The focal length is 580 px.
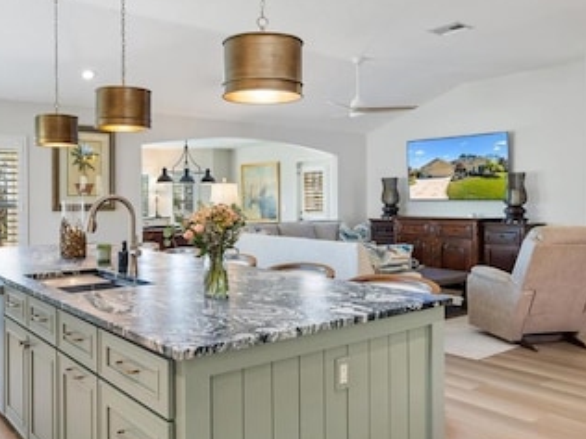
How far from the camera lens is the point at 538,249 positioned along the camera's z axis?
4.60m

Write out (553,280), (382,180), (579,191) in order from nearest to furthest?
(553,280) → (579,191) → (382,180)

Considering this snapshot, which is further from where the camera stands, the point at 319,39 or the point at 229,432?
the point at 319,39

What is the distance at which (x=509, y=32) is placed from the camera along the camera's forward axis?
5679mm

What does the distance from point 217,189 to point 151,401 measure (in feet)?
27.7

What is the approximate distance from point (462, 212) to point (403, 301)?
6181 mm

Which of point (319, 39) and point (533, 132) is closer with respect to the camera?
point (319, 39)

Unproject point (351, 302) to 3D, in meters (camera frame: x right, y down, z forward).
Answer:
(0.22, 0.32, 2.27)

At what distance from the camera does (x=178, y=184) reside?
11.7 meters

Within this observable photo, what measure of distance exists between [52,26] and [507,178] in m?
5.59

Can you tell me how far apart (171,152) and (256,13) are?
8600 millimetres

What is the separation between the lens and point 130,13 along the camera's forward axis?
486cm

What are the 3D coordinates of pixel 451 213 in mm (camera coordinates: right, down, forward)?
(2158, -85, 8303)

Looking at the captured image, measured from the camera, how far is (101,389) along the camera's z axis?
204cm

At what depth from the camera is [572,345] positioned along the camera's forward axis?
5094 millimetres

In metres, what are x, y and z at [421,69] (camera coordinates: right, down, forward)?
(1.54, -1.83, 7.22)

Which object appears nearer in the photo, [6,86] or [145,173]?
[6,86]

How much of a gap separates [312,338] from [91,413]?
2.92 feet

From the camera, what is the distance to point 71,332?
89.3 inches

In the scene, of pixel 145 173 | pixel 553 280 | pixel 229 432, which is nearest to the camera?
pixel 229 432

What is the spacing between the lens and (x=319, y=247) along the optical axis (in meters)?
5.00

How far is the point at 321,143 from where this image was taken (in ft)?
31.4

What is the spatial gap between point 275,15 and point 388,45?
1594 millimetres
